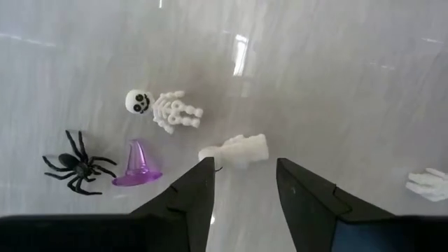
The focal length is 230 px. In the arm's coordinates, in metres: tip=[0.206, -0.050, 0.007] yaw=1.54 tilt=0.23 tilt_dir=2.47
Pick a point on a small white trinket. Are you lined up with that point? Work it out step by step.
Small white trinket: pixel (235, 151)
Going straight down, the gripper lands at: (244, 164)
Error right in the image ≈ -0.004 m
Error up in the image ≈ 0.007 m
Image right, in the arm's axes = (cos(yaw), sin(yaw)) = (cos(1.54), sin(1.54)) = (0.031, 1.000)
Image up, in the arm's axes = (-sin(yaw), cos(yaw)) = (-1.000, 0.031)
Move = error right × image right + error up × image up = -0.004 × (0.031, 1.000) + 0.007 × (-1.000, 0.031) = (-0.007, -0.004) m
Target = tip + move = (0.206, -0.050) + (-0.007, -0.004) = (0.199, -0.054) m
Length of the move = √((-0.007)² + (-0.004)²) = 0.008 m
Lined up (within 0.02 m)? 0.008 < 0.02, so yes
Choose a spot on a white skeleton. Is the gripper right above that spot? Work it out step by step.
White skeleton: pixel (166, 110)
Going straight down, the gripper lands at: (244, 164)
Error right in the image ≈ -0.037 m
Error up in the image ≈ 0.028 m
Image right, in the arm's axes = (cos(yaw), sin(yaw)) = (cos(1.54), sin(1.54)) = (0.031, 1.000)
Image up, in the arm's axes = (-sin(yaw), cos(yaw)) = (-1.000, 0.031)
Move = error right × image right + error up × image up = -0.037 × (0.031, 1.000) + 0.028 × (-1.000, 0.031) = (-0.029, -0.036) m
Target = tip + move = (0.206, -0.050) + (-0.029, -0.036) = (0.177, -0.086) m
Length of the move = √((-0.029)² + (-0.036)²) = 0.046 m
Lined up (within 0.02 m)? 0.046 ≥ 0.02, so no
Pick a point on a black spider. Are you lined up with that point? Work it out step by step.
Black spider: pixel (77, 168)
Going straight down, the gripper lands at: (244, 164)
Error right in the image ≈ -0.082 m
Error up in the image ≈ 0.000 m
Image right, in the arm's axes = (cos(yaw), sin(yaw)) = (cos(1.54), sin(1.54)) = (0.031, 1.000)
Image up, in the arm's axes = (-sin(yaw), cos(yaw)) = (-1.000, 0.031)
Move = error right × image right + error up × image up = -0.082 × (0.031, 1.000) + 0.000 × (-1.000, 0.031) = (-0.003, -0.082) m
Target = tip + move = (0.206, -0.050) + (-0.003, -0.082) = (0.203, -0.132) m
Length of the move = √((-0.003)² + (-0.082)²) = 0.082 m
Lined up (within 0.02 m)? 0.082 ≥ 0.02, so no
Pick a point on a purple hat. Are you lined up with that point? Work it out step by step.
Purple hat: pixel (136, 164)
Going straight down, the gripper lands at: (244, 164)
Error right in the image ≈ -0.054 m
Error up in the image ≈ 0.000 m
Image right, in the arm's axes = (cos(yaw), sin(yaw)) = (cos(1.54), sin(1.54)) = (0.031, 1.000)
Image up, in the arm's axes = (-sin(yaw), cos(yaw)) = (-1.000, 0.031)
Move = error right × image right + error up × image up = -0.054 × (0.031, 1.000) + 0.000 × (-1.000, 0.031) = (-0.002, -0.054) m
Target = tip + move = (0.206, -0.050) + (-0.002, -0.054) = (0.204, -0.104) m
Length of the move = √((-0.002)² + (-0.054)²) = 0.054 m
Lined up (within 0.02 m)? 0.054 ≥ 0.02, so no
